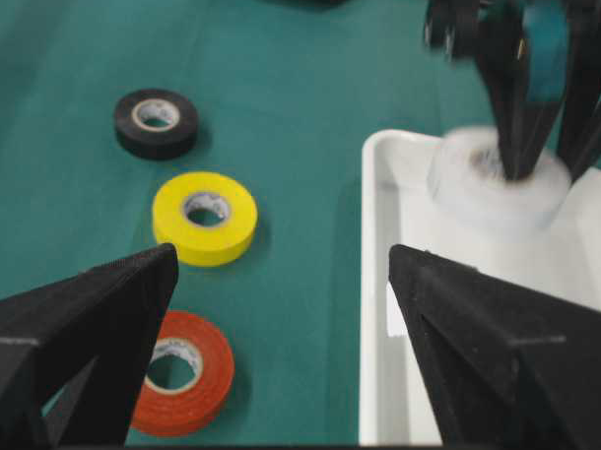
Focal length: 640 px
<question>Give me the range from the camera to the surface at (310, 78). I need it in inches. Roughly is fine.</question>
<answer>Roughly 24 inches.</answer>
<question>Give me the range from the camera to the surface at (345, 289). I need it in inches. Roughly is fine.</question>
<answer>Roughly 18 inches.</answer>
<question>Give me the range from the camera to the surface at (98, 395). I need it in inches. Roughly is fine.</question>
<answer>Roughly 5 inches.</answer>
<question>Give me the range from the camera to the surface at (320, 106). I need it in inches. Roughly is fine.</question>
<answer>Roughly 23 inches.</answer>
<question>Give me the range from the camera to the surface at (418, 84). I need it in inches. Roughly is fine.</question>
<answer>Roughly 25 inches.</answer>
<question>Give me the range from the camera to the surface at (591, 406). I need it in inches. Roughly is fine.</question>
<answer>Roughly 3 inches.</answer>
